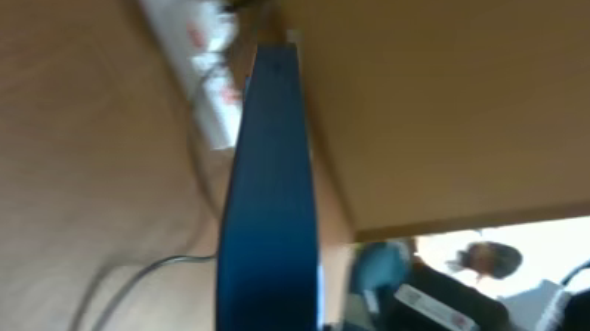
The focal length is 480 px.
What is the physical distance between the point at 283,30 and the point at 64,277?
2.085 feet

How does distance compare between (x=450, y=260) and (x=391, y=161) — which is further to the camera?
(x=450, y=260)

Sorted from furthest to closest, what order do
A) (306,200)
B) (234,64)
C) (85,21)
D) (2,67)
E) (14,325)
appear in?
(234,64), (85,21), (2,67), (14,325), (306,200)

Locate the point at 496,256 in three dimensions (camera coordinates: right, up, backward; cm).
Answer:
(98.7, -45.0, -235.3)

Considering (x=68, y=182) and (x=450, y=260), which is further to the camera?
(x=450, y=260)

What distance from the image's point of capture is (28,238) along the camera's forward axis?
28.5cm

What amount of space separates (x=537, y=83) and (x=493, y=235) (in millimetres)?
1856

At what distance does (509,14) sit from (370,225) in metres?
0.47

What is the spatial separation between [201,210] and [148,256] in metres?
0.10

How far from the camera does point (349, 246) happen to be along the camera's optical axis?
0.96 m

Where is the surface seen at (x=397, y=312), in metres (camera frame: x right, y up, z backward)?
(0.042, -0.061, -0.196)

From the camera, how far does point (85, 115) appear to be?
0.35 m

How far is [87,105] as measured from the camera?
36.1cm

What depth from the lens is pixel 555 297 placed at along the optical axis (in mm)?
194

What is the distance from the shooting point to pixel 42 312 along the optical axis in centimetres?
28.0

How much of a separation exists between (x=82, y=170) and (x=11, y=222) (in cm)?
7.2

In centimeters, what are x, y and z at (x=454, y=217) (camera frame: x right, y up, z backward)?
(31.8, -10.6, -96.0)

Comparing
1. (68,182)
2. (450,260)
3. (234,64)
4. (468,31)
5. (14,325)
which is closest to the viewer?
(14,325)

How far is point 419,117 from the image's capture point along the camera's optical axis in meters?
0.88

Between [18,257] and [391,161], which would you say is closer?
[18,257]

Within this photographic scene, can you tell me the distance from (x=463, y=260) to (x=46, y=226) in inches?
96.76

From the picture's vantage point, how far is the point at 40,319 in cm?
27.8

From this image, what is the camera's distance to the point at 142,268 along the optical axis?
0.37 meters
